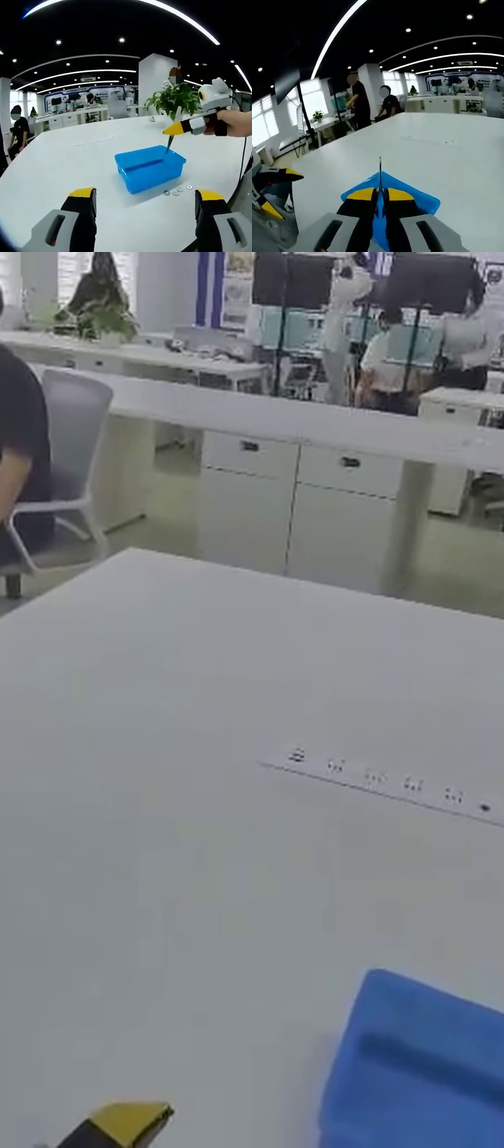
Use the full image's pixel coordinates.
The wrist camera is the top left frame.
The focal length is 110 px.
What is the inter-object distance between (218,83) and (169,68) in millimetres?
3320

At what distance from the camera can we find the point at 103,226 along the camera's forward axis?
0.458ft

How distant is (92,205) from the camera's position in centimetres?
7.4

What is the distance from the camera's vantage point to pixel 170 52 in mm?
2721

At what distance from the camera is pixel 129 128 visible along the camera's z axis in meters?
0.804

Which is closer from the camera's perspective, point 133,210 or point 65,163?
point 133,210

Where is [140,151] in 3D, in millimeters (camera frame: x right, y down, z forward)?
(42, 79, 329)

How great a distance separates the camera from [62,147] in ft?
1.731

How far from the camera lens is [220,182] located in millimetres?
189

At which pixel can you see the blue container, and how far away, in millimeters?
(148, 168), 316 millimeters

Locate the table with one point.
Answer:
[52, 168]

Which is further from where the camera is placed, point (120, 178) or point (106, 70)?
point (106, 70)

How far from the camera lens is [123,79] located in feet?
16.359

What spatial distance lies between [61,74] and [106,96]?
242.6 centimetres

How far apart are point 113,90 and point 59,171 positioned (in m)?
5.077

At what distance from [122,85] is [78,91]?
2.159 m

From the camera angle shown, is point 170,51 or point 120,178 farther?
point 170,51

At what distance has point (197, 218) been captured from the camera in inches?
2.04

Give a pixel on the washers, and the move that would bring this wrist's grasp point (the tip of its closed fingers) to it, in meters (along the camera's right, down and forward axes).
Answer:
(178, 189), offset (0.097, 0.085, 0.106)

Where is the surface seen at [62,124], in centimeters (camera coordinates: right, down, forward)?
(-151.1, -6.6, 232.1)
